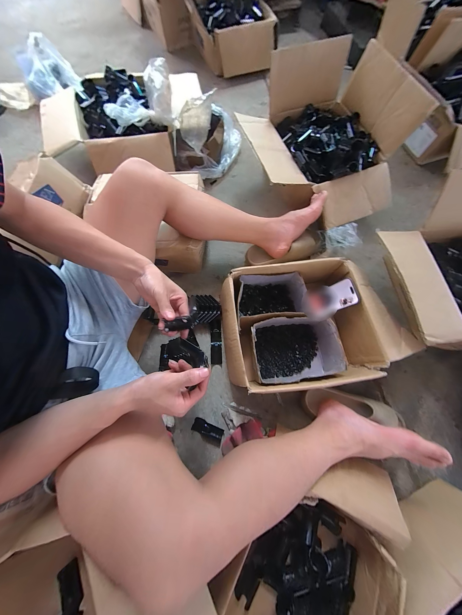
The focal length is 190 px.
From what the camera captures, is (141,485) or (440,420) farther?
(440,420)

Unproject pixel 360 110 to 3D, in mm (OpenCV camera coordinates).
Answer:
(417, -635, 624)

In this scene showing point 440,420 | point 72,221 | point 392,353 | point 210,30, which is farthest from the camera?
point 210,30

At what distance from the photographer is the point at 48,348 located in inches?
12.74

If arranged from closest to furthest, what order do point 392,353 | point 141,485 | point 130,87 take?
1. point 141,485
2. point 392,353
3. point 130,87

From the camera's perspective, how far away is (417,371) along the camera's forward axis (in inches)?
22.10

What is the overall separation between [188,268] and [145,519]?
544 mm

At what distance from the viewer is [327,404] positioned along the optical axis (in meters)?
0.472

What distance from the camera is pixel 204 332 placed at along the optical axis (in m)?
0.590

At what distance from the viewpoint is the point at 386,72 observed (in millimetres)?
539

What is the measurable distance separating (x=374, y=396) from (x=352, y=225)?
0.511 meters

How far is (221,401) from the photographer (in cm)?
52.9

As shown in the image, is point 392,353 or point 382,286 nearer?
point 392,353

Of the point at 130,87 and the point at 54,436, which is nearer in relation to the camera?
the point at 54,436

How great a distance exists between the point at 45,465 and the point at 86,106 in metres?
1.062

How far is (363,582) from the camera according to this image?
38.7cm

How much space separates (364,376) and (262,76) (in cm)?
136.4

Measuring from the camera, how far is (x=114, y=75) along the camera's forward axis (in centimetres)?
71.2

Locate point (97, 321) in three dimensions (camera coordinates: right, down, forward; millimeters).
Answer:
(-293, 30, 425)

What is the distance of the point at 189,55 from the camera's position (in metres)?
1.008

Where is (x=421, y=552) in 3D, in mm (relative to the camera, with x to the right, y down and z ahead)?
(373, 480, 380)

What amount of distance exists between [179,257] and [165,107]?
1.678ft

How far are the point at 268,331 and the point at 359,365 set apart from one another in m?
0.250
